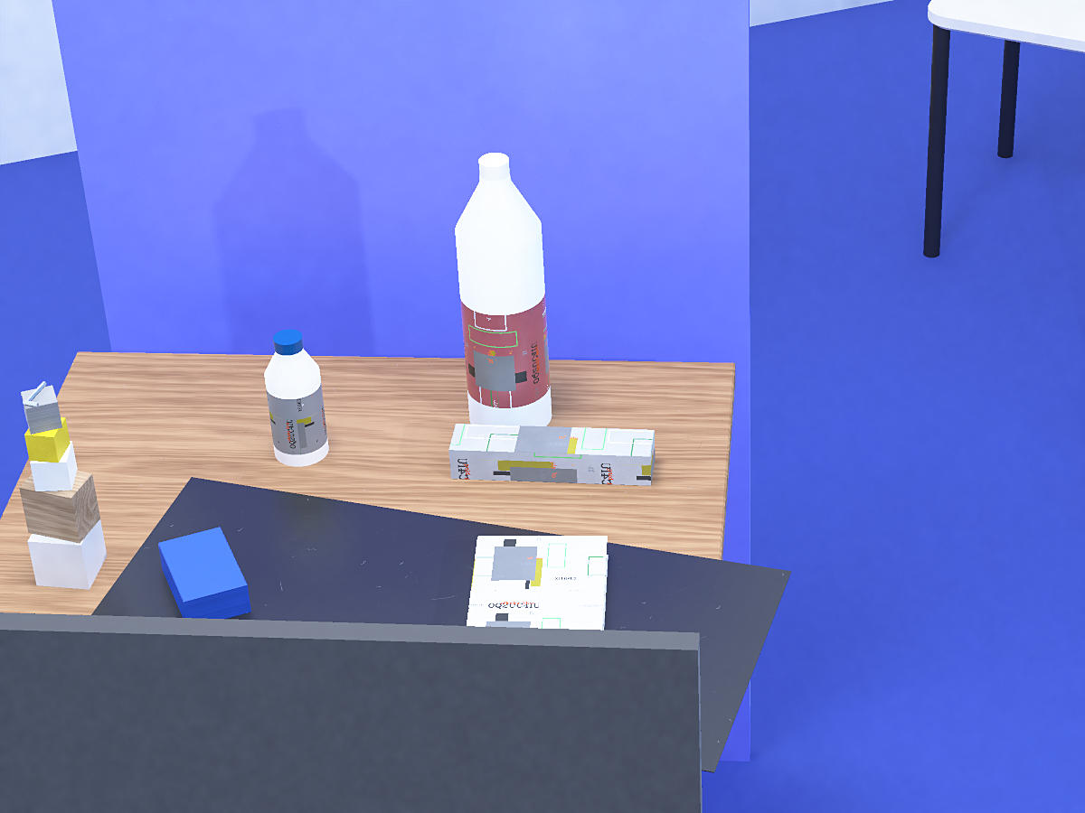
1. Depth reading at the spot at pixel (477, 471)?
Approx. 2.59 m.
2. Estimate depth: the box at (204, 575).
Approx. 2.43 m.
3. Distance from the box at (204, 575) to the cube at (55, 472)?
Approx. 0.17 m.
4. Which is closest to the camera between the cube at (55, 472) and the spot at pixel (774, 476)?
The cube at (55, 472).
